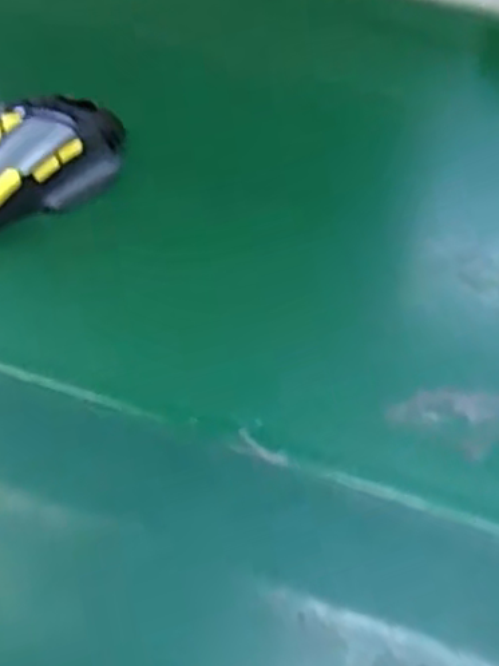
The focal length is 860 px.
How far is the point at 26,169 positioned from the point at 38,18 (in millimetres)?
284

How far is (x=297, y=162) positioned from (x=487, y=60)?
183 mm

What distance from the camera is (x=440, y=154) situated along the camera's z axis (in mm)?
702

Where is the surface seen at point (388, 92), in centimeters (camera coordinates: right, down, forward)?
(11.3, -19.6, 68.1)

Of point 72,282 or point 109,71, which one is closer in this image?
point 109,71

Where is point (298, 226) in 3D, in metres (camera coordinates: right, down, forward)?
(0.045, -0.097, 0.772)

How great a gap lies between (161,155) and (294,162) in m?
0.116

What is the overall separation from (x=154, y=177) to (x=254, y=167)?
8.8 centimetres

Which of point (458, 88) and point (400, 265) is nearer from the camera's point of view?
point (458, 88)

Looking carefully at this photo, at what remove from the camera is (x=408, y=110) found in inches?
27.05

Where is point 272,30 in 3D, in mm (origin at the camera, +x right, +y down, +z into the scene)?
(18, -242, 669)

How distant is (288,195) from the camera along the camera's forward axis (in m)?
0.758

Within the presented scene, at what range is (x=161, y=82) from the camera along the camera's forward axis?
0.704 meters

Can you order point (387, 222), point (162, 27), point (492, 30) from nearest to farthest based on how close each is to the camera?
point (492, 30) → point (162, 27) → point (387, 222)

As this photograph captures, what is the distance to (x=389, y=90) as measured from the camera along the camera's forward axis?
68.0cm

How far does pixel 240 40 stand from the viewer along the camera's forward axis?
2.219 ft

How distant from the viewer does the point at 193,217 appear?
778 mm

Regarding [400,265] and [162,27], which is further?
[400,265]

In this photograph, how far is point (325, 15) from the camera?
0.654m

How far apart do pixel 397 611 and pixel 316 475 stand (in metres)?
0.065

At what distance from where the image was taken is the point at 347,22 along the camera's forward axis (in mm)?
653

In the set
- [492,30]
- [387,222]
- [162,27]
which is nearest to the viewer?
[492,30]

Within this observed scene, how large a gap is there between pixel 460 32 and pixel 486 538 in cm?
41.4
